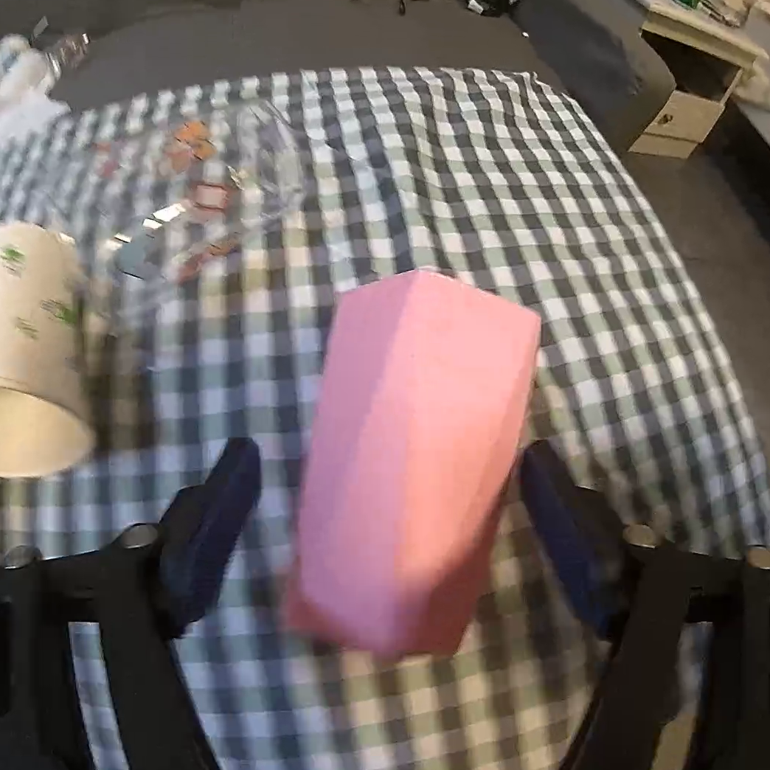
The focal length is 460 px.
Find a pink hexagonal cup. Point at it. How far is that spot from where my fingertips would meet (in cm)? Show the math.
Where the fingertips would meet: pixel (388, 447), depth ~ 13.1 cm
Pink hexagonal cup: pixel (428, 364), depth ~ 11.0 cm
Ahead = object depth - fingertip depth = 11.0 - 13.1 = -2.1 cm
Right of the fingertips ~ 1.0 cm
Down from the fingertips ~ -2.6 cm
Straight-line distance = sqrt(ahead**2 + right**2 + down**2) = sqrt((-2.1)**2 + 1.0**2 + (-2.6)**2) = 3.5 cm
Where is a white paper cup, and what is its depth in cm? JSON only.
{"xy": [18, 424], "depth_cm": 13.4}
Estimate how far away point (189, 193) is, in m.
0.203
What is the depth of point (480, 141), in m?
0.244
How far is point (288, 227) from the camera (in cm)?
20.1
